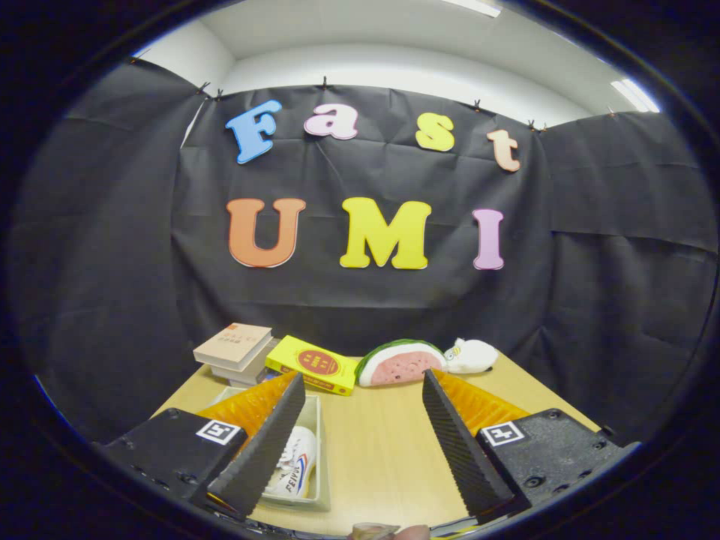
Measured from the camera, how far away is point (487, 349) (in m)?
0.687

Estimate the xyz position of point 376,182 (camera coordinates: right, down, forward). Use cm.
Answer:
(6.2, -40.5, 91.8)

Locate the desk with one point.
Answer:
[376, 450]

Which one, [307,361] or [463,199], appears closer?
[307,361]

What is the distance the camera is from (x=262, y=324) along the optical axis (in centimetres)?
90.1

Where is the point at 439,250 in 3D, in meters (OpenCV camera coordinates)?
(0.328, -0.095, 0.957)

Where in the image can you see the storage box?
[320, 458]

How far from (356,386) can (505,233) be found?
3.161 feet

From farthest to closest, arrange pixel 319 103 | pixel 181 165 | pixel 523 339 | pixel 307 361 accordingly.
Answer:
pixel 523 339 > pixel 319 103 > pixel 181 165 > pixel 307 361

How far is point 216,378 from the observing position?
1.922ft

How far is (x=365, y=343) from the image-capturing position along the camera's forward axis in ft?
3.098

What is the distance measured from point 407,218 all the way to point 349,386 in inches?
28.78

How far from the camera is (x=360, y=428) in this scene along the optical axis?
1.511ft

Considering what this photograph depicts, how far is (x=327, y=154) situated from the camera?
89.3 centimetres

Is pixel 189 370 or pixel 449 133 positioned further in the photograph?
pixel 449 133

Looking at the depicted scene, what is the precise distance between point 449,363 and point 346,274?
0.536 meters

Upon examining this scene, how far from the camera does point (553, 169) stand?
0.892 meters

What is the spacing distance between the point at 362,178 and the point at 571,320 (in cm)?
121.5

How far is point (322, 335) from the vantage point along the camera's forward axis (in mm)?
929
